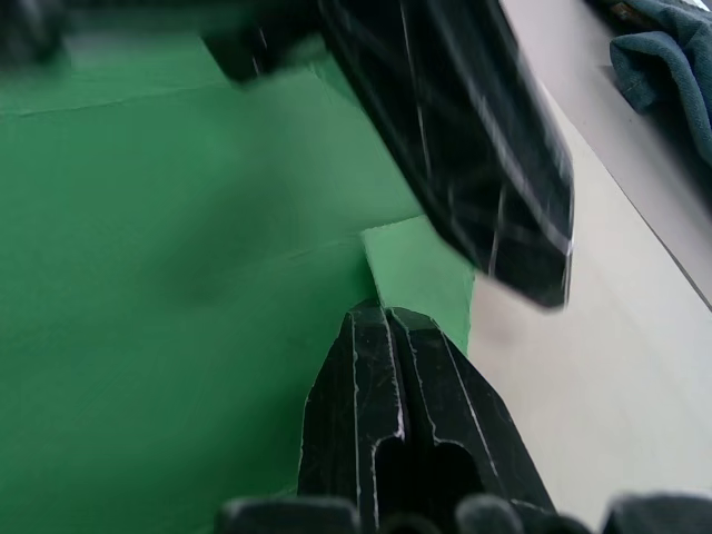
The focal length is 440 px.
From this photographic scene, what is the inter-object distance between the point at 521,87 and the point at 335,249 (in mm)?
61

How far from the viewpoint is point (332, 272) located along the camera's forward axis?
0.112 metres

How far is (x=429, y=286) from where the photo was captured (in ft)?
0.374

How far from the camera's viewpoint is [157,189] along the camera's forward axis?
0.112 meters

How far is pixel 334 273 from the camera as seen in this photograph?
0.112m

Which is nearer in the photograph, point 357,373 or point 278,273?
point 357,373

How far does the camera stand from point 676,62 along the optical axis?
0.756ft

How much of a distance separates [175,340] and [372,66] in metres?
0.069

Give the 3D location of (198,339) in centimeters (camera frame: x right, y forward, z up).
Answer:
(-3.5, 9.6, -1.7)

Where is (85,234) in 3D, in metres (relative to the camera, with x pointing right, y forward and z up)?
(-0.065, 0.103, 0.007)

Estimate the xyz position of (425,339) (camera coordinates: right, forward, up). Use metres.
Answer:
(0.012, 0.075, -0.013)

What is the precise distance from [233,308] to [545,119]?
0.076 metres

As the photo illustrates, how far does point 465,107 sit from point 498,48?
0.42 inches

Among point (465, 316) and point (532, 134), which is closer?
point (532, 134)

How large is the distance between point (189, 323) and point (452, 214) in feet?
0.204

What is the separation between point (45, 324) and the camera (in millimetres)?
92

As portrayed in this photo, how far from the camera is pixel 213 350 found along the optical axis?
95 millimetres

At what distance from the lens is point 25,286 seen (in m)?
0.094

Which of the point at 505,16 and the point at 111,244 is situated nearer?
the point at 505,16

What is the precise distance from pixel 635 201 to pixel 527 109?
18.3cm

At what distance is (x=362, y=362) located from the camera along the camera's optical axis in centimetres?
6.8
